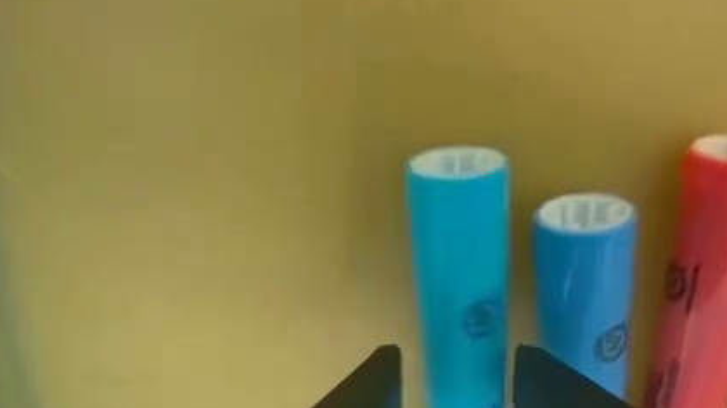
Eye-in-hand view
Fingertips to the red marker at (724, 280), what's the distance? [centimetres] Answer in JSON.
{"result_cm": 5.2}

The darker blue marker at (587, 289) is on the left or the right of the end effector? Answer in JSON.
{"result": "right"}

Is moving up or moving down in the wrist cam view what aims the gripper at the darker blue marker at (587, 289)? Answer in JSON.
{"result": "up"}

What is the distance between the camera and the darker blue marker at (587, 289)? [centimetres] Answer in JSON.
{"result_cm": 10.2}

